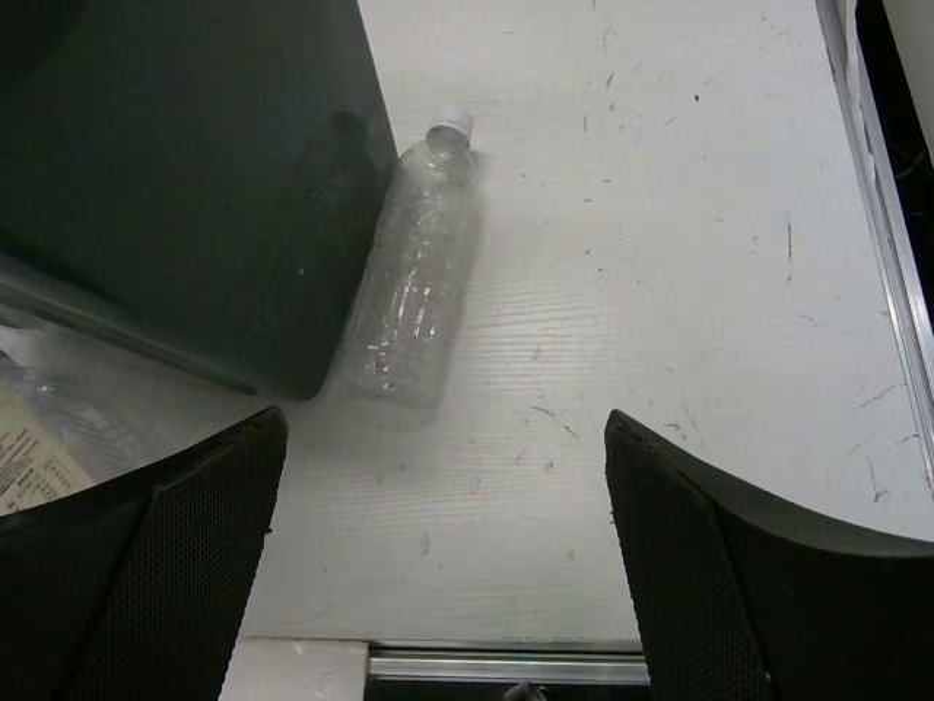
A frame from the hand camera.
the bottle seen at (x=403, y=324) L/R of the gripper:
Left
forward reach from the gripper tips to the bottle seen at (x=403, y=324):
7.0 in
